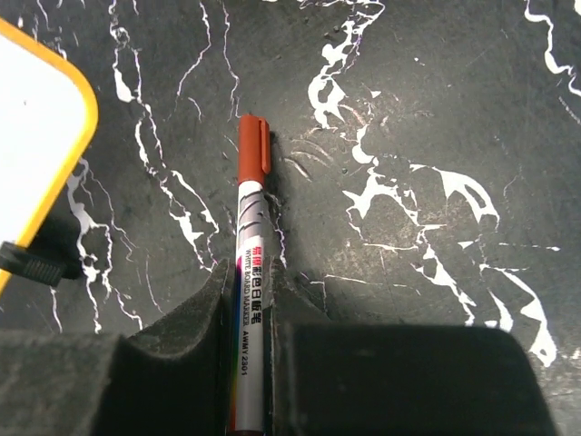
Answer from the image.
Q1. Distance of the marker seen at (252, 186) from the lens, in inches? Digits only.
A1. 6.3

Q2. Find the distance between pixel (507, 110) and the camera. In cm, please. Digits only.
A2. 15.7

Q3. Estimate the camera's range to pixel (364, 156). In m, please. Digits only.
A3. 0.172

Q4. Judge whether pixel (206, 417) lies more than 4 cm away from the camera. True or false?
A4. True

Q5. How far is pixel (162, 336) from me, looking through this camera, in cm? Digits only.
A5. 7.5

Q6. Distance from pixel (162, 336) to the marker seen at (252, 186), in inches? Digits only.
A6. 3.7

